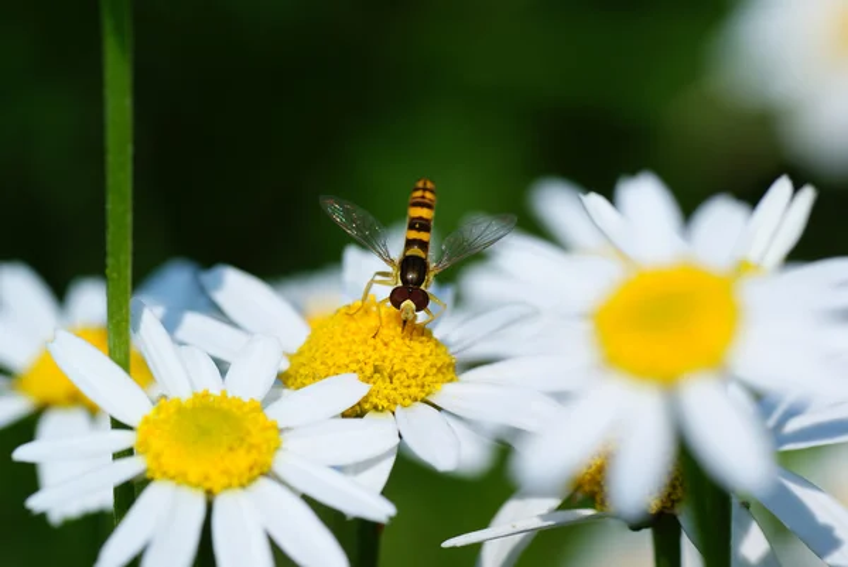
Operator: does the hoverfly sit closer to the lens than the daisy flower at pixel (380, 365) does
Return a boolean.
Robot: false
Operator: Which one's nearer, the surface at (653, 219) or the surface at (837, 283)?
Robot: surface at (837, 283)
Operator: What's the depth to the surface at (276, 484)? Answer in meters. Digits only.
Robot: 0.127
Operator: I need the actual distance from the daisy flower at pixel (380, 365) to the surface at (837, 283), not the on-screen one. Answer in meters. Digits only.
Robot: 0.035
